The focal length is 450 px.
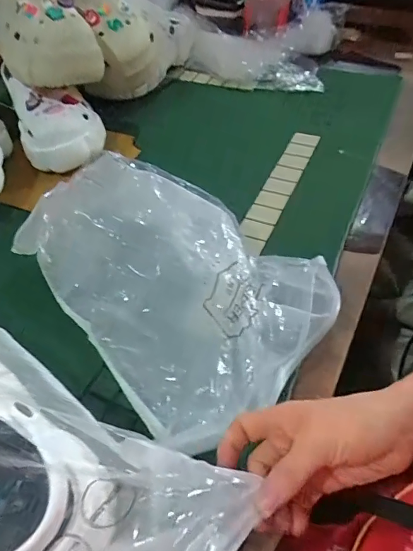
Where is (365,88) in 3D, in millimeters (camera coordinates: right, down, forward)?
(309, -362, 855)

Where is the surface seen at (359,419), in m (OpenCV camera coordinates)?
(0.099, 0.093, 0.298)

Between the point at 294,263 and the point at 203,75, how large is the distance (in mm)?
555

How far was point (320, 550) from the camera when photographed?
454 mm

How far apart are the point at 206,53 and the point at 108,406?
729 mm

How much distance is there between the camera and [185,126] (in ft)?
2.590

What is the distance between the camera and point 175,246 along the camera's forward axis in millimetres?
452

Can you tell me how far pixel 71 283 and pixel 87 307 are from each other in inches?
1.45

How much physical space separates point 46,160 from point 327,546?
0.583m

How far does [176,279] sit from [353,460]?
22.6cm

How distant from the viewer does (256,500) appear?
0.287m

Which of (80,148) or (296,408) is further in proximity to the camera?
(80,148)

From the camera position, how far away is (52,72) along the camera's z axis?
1.985 feet

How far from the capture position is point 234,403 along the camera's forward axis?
360 millimetres

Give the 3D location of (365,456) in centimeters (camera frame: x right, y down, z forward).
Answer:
(9.8, 11.2, 28.7)

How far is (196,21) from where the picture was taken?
3.221 ft

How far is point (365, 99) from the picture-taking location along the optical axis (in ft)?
2.823

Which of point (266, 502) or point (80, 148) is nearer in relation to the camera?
point (266, 502)

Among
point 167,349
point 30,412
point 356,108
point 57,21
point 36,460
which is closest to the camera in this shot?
point 36,460

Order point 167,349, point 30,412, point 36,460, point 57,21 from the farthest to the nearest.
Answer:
1. point 57,21
2. point 167,349
3. point 30,412
4. point 36,460

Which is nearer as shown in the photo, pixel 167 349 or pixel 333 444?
pixel 333 444

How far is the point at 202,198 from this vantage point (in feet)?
1.571

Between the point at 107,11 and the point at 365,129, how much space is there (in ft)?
1.780
